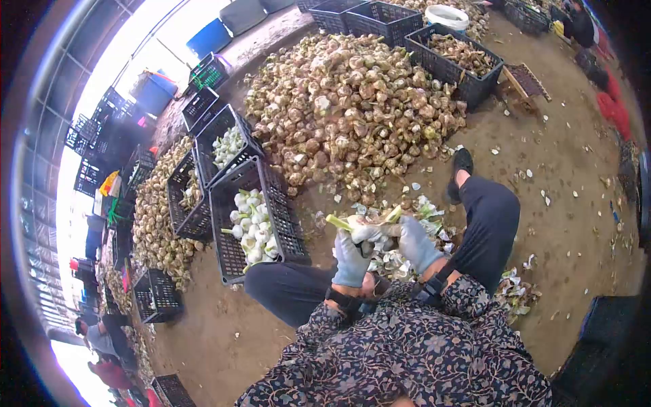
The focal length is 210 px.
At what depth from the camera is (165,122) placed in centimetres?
166.3

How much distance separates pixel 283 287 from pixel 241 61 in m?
1.849

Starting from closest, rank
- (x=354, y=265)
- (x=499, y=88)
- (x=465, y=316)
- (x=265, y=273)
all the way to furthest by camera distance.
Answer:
(x=465, y=316)
(x=354, y=265)
(x=265, y=273)
(x=499, y=88)

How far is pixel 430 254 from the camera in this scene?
0.359 meters

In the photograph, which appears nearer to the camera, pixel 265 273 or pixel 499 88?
pixel 265 273

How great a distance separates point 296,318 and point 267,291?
0.112 metres

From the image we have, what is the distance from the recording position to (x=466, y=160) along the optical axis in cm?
67.3

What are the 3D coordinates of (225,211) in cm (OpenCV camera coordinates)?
(-49.5, 5.0, 84.9)

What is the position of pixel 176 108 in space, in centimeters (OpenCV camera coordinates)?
(-174.5, -101.3, 163.0)

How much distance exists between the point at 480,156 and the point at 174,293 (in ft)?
5.968

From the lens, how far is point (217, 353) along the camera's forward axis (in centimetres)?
80.1

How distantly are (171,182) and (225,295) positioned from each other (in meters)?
0.750

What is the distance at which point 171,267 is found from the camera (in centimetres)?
96.7

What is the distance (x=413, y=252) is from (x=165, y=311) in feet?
4.746

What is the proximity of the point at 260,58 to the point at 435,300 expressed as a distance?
1.894 metres

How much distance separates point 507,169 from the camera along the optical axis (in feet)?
2.203

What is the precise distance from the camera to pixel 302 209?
907mm

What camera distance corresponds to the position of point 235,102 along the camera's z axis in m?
1.293

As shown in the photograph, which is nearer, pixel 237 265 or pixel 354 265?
pixel 354 265

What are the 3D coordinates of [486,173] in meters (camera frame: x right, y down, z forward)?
(0.630, -0.112, 0.704)

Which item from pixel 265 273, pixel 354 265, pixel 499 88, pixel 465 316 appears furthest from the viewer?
pixel 499 88

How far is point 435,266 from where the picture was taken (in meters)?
0.348
